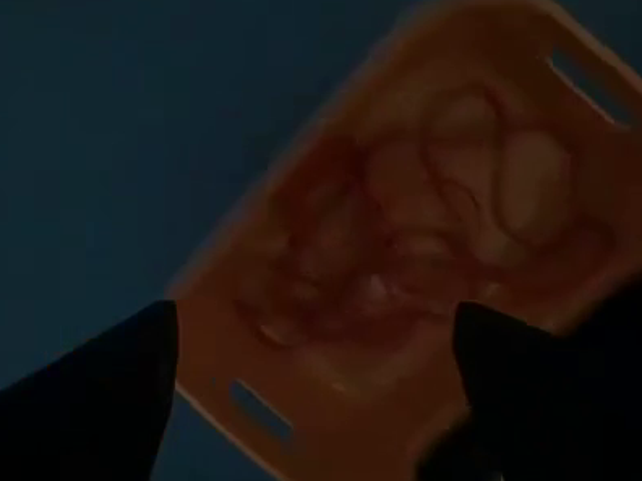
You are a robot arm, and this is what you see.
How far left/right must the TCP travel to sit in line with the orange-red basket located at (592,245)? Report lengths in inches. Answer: right: 3.7
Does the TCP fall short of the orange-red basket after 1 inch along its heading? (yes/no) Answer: yes
